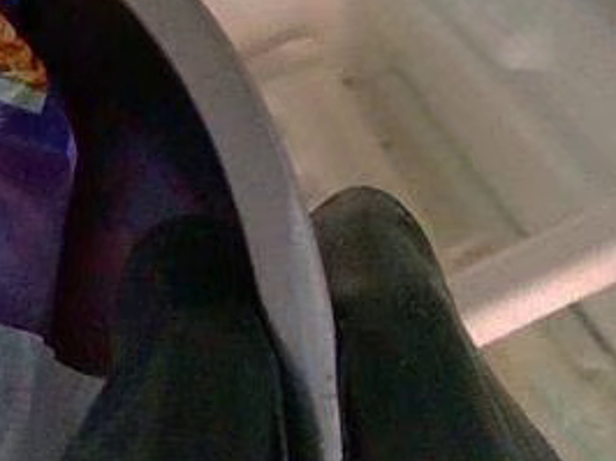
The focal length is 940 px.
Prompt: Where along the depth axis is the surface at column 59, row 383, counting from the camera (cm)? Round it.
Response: 9 cm

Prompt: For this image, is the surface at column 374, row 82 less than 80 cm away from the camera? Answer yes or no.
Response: yes

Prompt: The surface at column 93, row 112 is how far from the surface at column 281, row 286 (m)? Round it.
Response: 0.05 m

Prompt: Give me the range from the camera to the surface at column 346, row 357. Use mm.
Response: 70 mm

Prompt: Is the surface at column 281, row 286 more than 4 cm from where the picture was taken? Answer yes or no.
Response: yes

